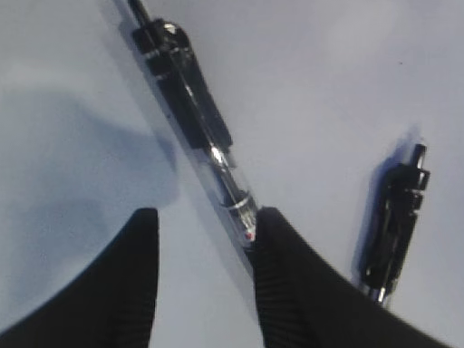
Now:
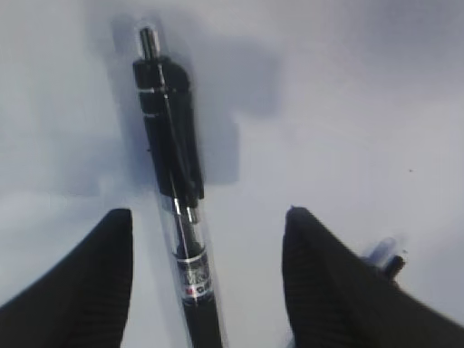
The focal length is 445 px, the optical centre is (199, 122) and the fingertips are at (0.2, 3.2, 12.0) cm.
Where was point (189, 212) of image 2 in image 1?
[225, 159]
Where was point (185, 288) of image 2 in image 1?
[243, 233]
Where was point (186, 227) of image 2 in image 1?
[226, 174]
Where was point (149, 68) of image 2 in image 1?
[147, 32]
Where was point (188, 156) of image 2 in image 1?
[205, 107]
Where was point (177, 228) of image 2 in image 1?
[218, 179]
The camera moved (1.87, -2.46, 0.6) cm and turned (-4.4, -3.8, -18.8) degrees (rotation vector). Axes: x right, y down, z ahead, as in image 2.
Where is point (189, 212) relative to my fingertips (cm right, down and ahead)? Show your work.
In image 1: (225, 159)
Lens distortion: small
Without the rotation = (225, 159) rotated by (4.4, 3.8, 18.8) degrees = (246, 137)
Parallax in y = 137 − 212 = -75 px
Pixels from centre = 137 − 122 = 15 px
Depth = (focal length × move down − pixels from centre × move ahead) / parallax = (445 × (-2.46) − 15 × 0.6) / (-75) = (-1094.7 − 9) / (-75) = -1103.7 / (-75) = 14.7 cm
Right of the camera = (x − centre x) × depth / focal length = (189 − 199) × 14.7 / 445 = -0.3 cm
Down from the camera = (y − centre y) × depth / focal length = (212 − 122) × 14.7 / 445 = 3.0 cm
From the fingertips = (right, down, depth) − fingertips = (-0.3, 3.0, 14.7) − (0.2, 3.2, 12.0) = (-0.5, -0.2, 2.7) cm
If I closed now, would that point be between the fingertips? no
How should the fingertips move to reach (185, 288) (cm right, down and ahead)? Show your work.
In image 1: (243, 233)
Lens distortion: small
Without the rotation = (243, 233) rotated by (4.4, 3.8, 18.8) degrees = (239, 211)
Parallax in y = 211 − 288 = -77 px
Pixels from centre = 211 − 122 = 89 px
Depth = (focal length × move down − pixels from centre × move ahead) / parallax = (445 × (-2.46) − 89 × 0.6) / (-77) = (-1094.7 − 53.4) / (-77) = -1148.1 / (-77) = 14.9 cm
Right of the camera = (x − centre x) × depth / focal length = (185 − 199) × 14.9 / 445 = -0.5 cm
Down from the camera = (y − centre y) × depth / focal length = (288 − 122) × 14.9 / 445 = 5.6 cm
From the fingertips = (right, down, depth) − fingertips = (-0.5, 5.6, 14.9) − (0.2, 3.2, 12.0) = (-0.7, 2.4, 2.9) cm
If I closed now, would that point be between the fingertips? no
